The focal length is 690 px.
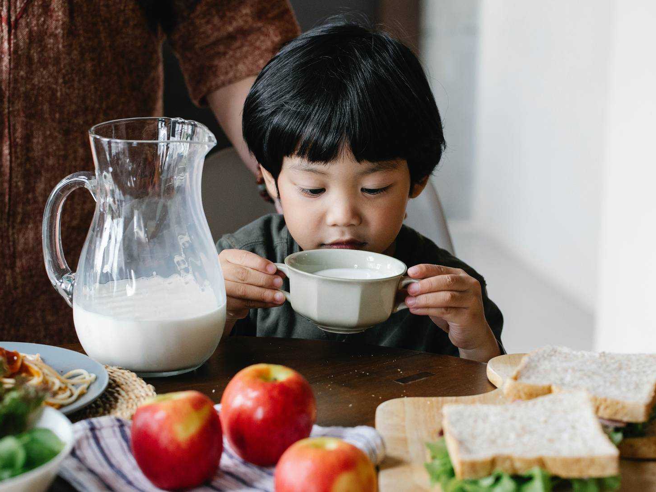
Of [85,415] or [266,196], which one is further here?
[266,196]

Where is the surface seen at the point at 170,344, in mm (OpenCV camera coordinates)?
(-199, 125, 870)

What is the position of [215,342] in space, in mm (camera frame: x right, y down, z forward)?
(-152, 130, 930)

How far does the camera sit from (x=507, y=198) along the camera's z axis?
4786mm

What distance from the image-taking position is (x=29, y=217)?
1.34m

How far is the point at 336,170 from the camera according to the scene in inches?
45.6

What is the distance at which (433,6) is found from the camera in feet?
14.9

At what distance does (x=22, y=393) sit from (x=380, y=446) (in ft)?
1.12

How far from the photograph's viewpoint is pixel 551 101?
13.7 feet

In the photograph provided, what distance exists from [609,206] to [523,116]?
1763 millimetres

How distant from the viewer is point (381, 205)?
1.18 meters

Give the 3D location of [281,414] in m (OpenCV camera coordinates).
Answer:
(-0.05, 0.17, 0.67)

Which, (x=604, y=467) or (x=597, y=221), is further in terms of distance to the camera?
(x=597, y=221)

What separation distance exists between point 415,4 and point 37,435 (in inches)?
142

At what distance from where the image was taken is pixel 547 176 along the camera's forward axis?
166 inches

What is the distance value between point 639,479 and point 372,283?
0.39m

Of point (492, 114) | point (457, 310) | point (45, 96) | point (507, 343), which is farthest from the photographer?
point (492, 114)

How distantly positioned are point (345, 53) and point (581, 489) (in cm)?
87

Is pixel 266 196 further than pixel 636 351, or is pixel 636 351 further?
pixel 636 351

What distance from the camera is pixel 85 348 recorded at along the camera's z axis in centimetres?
91

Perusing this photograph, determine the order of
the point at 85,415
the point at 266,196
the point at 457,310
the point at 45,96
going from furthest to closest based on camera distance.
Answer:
the point at 266,196
the point at 45,96
the point at 457,310
the point at 85,415

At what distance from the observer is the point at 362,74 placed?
1215 millimetres

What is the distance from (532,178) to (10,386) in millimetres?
4088
